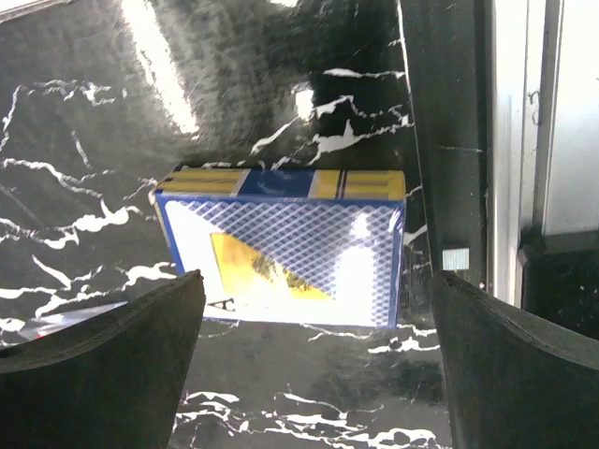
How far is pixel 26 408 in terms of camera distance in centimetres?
6.2

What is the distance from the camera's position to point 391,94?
5.92 inches

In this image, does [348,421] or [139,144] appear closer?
[139,144]

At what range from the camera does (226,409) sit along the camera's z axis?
280 mm

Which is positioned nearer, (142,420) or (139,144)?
(142,420)

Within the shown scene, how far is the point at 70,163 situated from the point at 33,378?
15.4cm

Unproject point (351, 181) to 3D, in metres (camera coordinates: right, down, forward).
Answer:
(0.021, -0.017, 0.161)

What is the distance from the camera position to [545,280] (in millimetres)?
179

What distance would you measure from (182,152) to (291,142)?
4.9cm

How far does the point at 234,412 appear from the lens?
0.281 meters

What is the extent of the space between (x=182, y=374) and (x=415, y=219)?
0.111 metres

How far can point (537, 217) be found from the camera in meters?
0.166

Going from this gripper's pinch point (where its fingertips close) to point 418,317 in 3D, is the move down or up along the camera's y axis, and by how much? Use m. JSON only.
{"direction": "down", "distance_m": 0.029}

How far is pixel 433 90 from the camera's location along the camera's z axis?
5.77 inches

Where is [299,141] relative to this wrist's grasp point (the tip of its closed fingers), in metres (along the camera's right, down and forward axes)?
(0.000, -0.053, 0.018)

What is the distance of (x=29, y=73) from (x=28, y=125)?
2.5cm

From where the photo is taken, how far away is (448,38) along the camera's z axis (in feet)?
0.448

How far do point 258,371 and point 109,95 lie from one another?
0.174 metres

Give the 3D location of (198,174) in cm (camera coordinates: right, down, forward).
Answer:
(-4.3, -2.1, 17.6)

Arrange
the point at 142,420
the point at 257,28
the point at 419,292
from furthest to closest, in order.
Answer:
1. the point at 419,292
2. the point at 257,28
3. the point at 142,420

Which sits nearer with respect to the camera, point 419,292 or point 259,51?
point 259,51

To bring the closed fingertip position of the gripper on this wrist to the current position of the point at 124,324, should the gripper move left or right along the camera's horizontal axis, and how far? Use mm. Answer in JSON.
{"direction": "left", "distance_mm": 41}

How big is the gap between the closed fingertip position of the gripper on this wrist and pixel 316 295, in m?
0.030

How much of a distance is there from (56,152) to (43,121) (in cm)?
1.4

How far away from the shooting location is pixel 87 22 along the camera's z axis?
0.517 feet

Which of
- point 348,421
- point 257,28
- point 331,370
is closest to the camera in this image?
point 257,28

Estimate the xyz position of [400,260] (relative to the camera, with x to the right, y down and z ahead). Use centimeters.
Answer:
(4.0, 1.4, 16.1)
